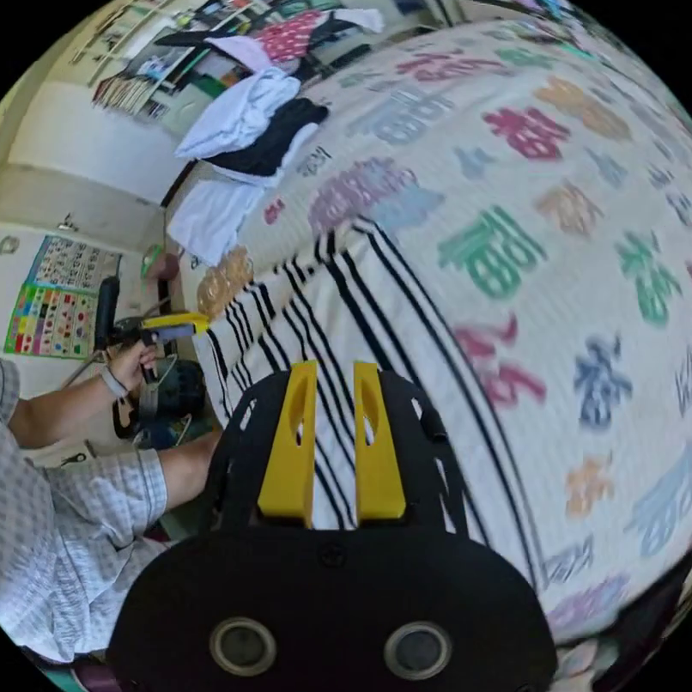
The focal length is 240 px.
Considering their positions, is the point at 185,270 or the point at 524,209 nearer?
the point at 524,209

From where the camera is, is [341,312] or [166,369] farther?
[166,369]

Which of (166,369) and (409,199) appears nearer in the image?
(409,199)

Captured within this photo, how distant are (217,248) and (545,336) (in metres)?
0.513

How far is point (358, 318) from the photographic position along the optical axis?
271 millimetres

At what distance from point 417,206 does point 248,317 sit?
0.284 m

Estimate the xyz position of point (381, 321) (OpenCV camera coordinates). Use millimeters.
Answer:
(38, -27, 257)

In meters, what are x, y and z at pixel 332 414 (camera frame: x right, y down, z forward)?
(-0.016, 0.079, 0.272)

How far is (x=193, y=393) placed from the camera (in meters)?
1.037

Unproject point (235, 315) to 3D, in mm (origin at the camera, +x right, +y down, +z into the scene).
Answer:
(-182, -53, 374)

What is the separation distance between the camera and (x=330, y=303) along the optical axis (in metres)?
0.291

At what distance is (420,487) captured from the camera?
61mm

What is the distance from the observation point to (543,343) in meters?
0.179

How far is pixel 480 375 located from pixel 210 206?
22.50 inches

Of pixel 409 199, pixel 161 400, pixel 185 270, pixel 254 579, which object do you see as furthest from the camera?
pixel 161 400

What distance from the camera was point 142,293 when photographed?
1.329m

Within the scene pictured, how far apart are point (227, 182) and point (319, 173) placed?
0.247 metres

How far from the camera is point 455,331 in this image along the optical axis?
22.1cm

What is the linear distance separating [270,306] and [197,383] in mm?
1008

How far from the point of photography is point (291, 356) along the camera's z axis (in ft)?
1.011

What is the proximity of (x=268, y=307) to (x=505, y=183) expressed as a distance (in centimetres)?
34.9

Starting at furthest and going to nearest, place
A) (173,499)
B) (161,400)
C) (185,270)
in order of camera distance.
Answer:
1. (161,400)
2. (185,270)
3. (173,499)

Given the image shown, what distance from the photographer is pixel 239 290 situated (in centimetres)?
37.7
